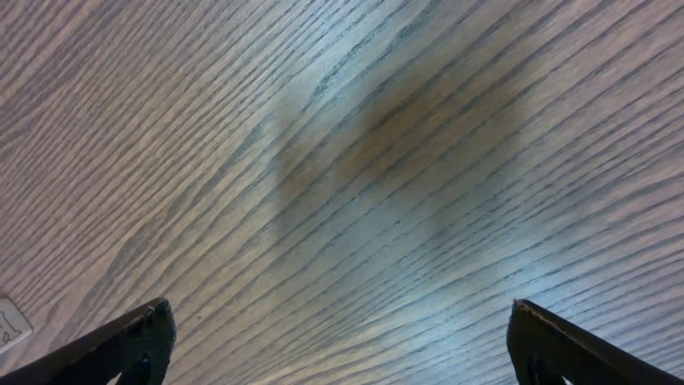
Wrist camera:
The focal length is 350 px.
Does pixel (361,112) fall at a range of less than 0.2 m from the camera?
yes
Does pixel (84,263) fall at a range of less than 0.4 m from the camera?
yes
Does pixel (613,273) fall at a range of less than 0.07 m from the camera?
no
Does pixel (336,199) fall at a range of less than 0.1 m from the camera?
no
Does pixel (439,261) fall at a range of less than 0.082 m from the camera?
no
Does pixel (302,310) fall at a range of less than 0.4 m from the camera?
yes
